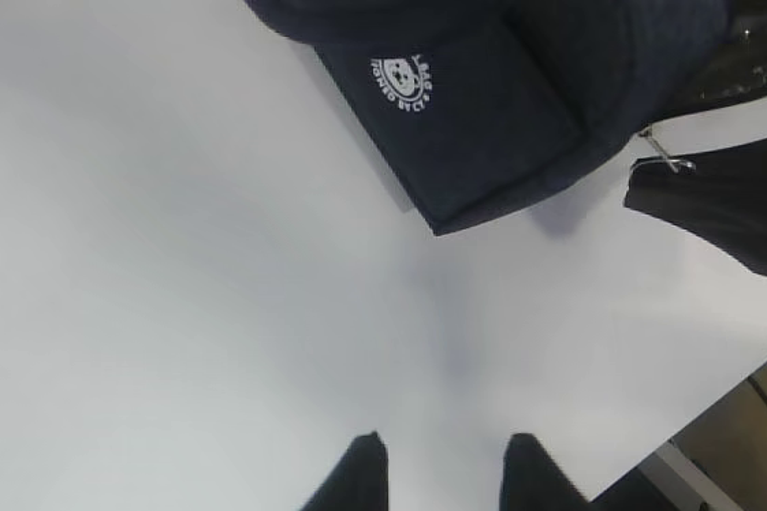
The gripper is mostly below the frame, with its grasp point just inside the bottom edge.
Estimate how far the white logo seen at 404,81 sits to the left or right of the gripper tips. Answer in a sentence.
The sideways correction needed to align the end effector with the white logo seen at 404,81 is 1.7 cm to the left.
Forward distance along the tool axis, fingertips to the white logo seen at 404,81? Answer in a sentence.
Only counting the approach direction, the white logo seen at 404,81 is forward of the fingertip plane by 20.0 cm.
